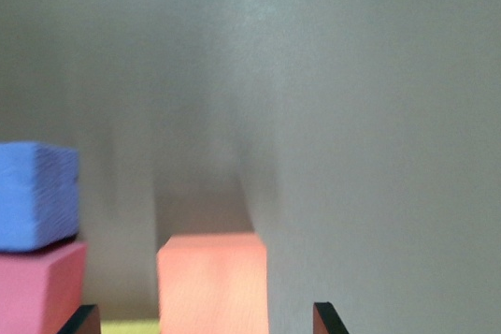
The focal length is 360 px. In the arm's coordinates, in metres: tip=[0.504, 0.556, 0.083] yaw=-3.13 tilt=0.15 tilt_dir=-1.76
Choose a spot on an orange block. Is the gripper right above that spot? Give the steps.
Orange block: pixel (211, 274)
Going straight down, the gripper lands at: (208, 292)
Gap right in the picture ≈ 0.002 m
Gap up in the picture ≈ 0.010 m
Picture right, in the arm's axes = (cos(yaw), sin(yaw)) = (cos(-3.13), sin(-3.13)) = (-1.000, -0.012)
Picture up, in the arm's axes = (-sin(yaw), cos(yaw)) = (0.012, -1.000)
Move = gap right · picture right + gap up · picture up = 0.002 · (-1.000, -0.012) + 0.010 · (0.012, -1.000) = (-0.002, -0.010) m
Goal = tip + move = (0.504, 0.556) + (-0.002, -0.010) = (0.502, 0.546) m
Length of the move = √((-0.002)² + (-0.010)²) = 0.010 m
Lined up (within 0.02 m)? 0.010 < 0.02, so yes
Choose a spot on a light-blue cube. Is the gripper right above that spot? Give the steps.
Light-blue cube: pixel (3, 196)
Going straight down, the gripper lands at: (208, 292)
Gap right in the picture ≈ -0.109 m
Gap up in the picture ≈ 0.051 m
Picture right, in the arm's axes = (cos(yaw), sin(yaw)) = (cos(-3.13), sin(-3.13)) = (-1.000, -0.012)
Picture up, in the arm's axes = (-sin(yaw), cos(yaw)) = (0.012, -1.000)
Move = gap right · picture right + gap up · picture up = -0.109 · (-1.000, -0.012) + 0.051 · (0.012, -1.000) = (0.110, -0.050) m
Goal = tip + move = (0.504, 0.556) + (0.110, -0.050) = (0.614, 0.506) m
Length of the move = √(0.110² + (-0.050)²) = 0.121 m
Lined up (within 0.02 m)? 0.121 ≥ 0.02, so no
